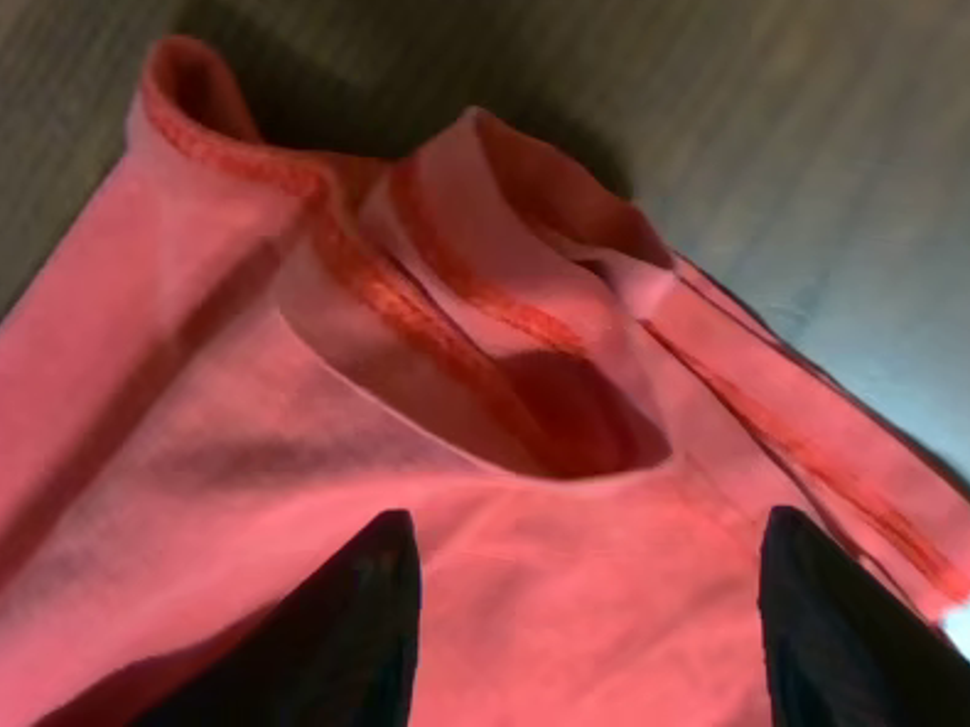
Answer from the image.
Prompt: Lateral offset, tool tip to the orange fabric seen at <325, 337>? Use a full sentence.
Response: The left-right offset of the orange fabric seen at <325, 337> with respect to the end effector is 5 cm to the left.

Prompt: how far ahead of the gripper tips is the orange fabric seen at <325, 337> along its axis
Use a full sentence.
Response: Measured along the approach axis, the fingertips are short of the orange fabric seen at <325, 337> by 7 cm.

